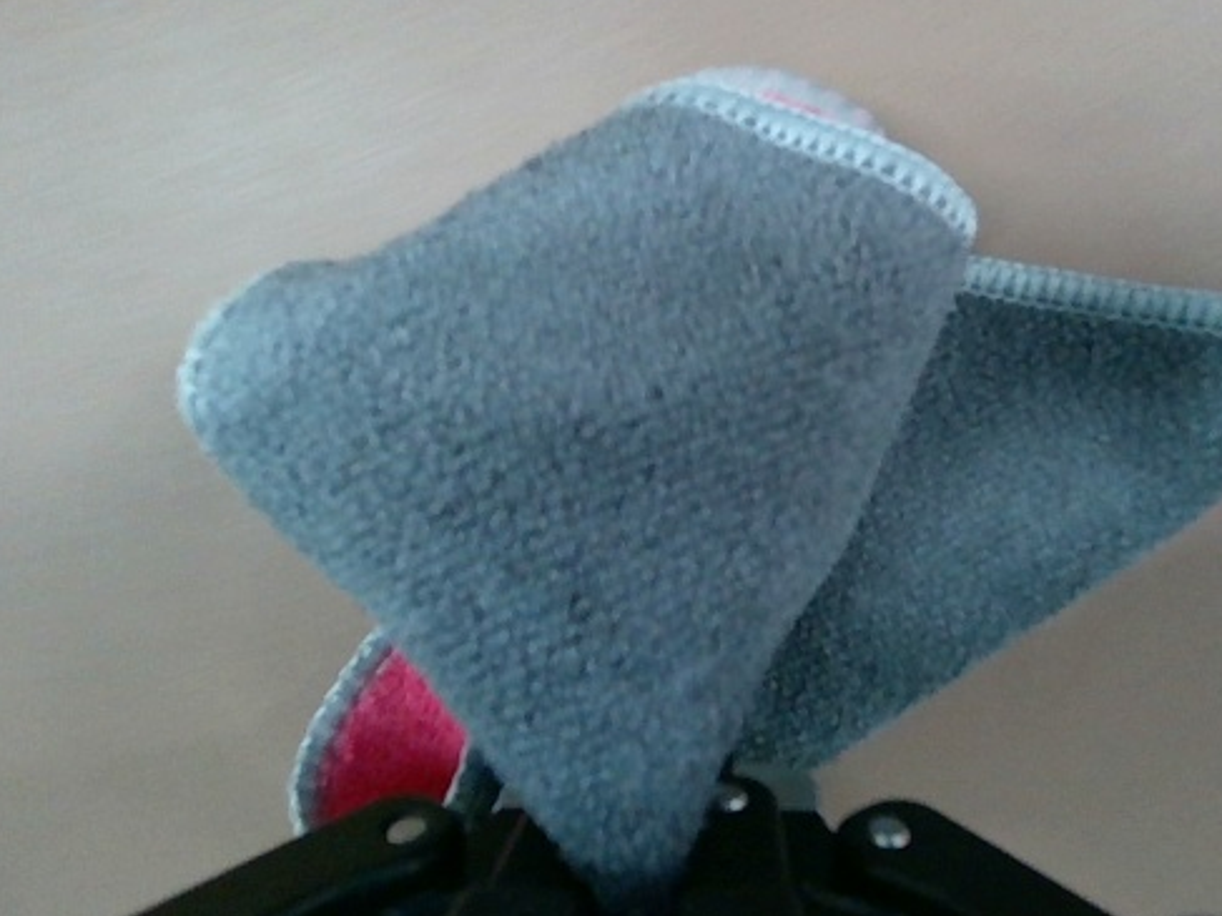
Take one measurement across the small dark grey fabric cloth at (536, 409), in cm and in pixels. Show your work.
Actual size ≈ 8.7 cm
Edges: (410, 655), (704, 84)
Size in the image = √((704 - 410)² + (655 - 84)²) = 642 px
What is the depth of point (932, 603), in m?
0.150
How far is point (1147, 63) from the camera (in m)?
0.149
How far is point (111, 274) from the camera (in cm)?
15.3
